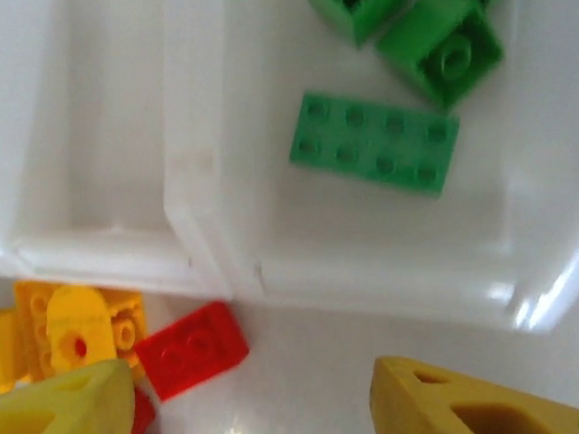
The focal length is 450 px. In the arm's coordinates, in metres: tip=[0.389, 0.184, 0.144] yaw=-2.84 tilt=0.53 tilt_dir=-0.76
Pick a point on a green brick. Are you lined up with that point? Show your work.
Green brick: at (401, 148)
Where the gripper would land: (313, 301)
Gap right in the image ≈ 0.035 m
Gap up in the image ≈ 0.061 m
Image right, in the arm's axes = (cos(yaw), sin(yaw)) = (cos(-2.84), sin(-2.84)) = (-0.955, -0.297)
Image up, in the arm's axes = (-sin(yaw), cos(yaw)) = (0.297, -0.955)
Move = gap right · image right + gap up · image up = 0.035 · (-0.955, -0.297) + 0.061 · (0.297, -0.955) = (-0.015, -0.069) m
Target = tip + move = (0.389, 0.184) + (-0.015, -0.069) = (0.374, 0.115) m
Length of the move = √((-0.015)² + (-0.069)²) = 0.071 m
Lined up (within 0.02 m)? 0.071 ≥ 0.02, so no
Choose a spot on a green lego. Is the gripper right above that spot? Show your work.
Green lego: at (444, 46)
Where the gripper would land: (313, 301)
Gap right in the image ≈ 0.051 m
Gap up in the image ≈ 0.098 m
Image right, in the arm's axes = (cos(yaw), sin(yaw)) = (cos(-2.84), sin(-2.84)) = (-0.955, -0.297)
Image up, in the arm's axes = (-sin(yaw), cos(yaw)) = (0.297, -0.955)
Move = gap right · image right + gap up · image up = 0.051 · (-0.955, -0.297) + 0.098 · (0.297, -0.955) = (-0.020, -0.109) m
Target = tip + move = (0.389, 0.184) + (-0.020, -0.109) = (0.369, 0.075) m
Length of the move = √((-0.020)² + (-0.109)²) = 0.111 m
Lined up (within 0.02 m)? 0.111 ≥ 0.02, so no
